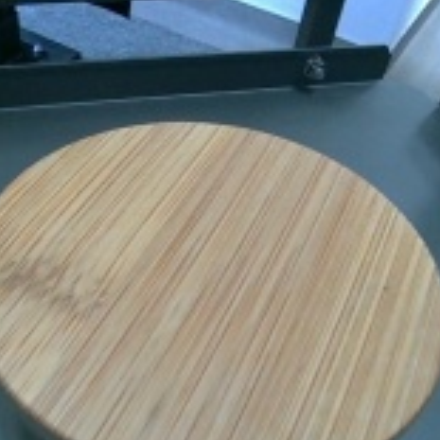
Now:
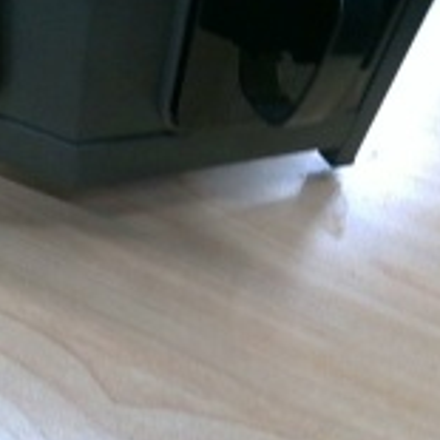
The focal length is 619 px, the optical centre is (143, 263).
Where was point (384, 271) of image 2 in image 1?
out of view
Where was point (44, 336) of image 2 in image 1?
out of view
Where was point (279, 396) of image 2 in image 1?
out of view
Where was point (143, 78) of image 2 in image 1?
out of view
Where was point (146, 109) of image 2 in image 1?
out of view
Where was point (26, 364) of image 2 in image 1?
out of view
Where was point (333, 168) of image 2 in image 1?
out of view
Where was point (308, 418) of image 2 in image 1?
out of view
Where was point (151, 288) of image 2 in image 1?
out of view
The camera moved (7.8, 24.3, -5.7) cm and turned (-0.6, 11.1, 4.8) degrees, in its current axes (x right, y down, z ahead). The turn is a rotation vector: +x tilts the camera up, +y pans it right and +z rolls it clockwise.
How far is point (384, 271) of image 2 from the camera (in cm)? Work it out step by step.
Match in image 1: out of view, so can't triangulate
Depth ≈ 25.5 cm
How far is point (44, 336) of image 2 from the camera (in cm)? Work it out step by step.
Match in image 1: out of view, so can't triangulate
Depth ≈ 21.0 cm
